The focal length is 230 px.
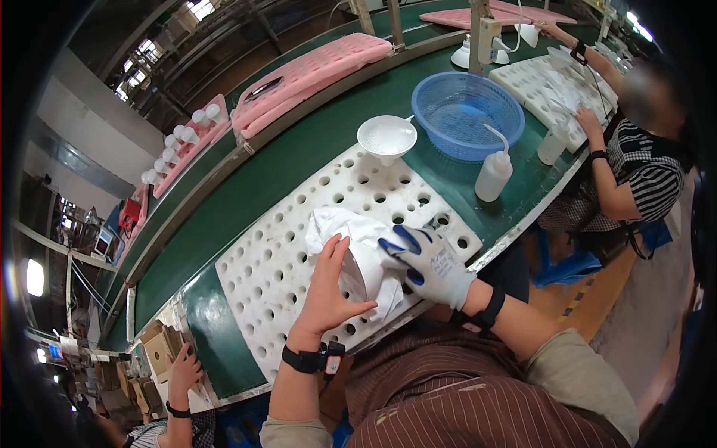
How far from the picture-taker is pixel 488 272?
44.3 centimetres

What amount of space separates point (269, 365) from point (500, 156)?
0.632 metres

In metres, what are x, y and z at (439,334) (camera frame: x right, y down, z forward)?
(0.170, 0.221, 0.433)

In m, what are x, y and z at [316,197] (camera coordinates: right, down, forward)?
(-0.099, -0.076, 0.515)

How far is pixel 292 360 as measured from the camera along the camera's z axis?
302 millimetres

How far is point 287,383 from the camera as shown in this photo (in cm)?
28.7

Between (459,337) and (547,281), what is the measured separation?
875mm

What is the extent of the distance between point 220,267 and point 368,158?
0.478 metres

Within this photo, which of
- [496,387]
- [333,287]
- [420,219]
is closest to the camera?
[496,387]

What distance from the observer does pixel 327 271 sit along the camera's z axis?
0.345 metres

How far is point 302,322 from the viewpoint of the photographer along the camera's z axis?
32.8 cm

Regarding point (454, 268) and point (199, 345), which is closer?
point (454, 268)

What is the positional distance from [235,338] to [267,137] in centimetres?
59.7

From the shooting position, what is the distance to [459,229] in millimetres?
421

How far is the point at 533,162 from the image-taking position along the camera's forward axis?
46.1 cm

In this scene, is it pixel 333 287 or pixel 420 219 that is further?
pixel 420 219

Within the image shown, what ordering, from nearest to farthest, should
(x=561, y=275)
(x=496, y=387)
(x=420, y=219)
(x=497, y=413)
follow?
(x=497, y=413), (x=496, y=387), (x=420, y=219), (x=561, y=275)

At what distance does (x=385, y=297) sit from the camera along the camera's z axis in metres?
0.389

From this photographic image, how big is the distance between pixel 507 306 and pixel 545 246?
0.859 meters

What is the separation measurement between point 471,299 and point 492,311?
4.3 centimetres

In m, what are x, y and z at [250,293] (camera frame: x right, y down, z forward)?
(-0.254, 0.146, 0.479)

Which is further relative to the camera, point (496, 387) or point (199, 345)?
point (199, 345)

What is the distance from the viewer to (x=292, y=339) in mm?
322
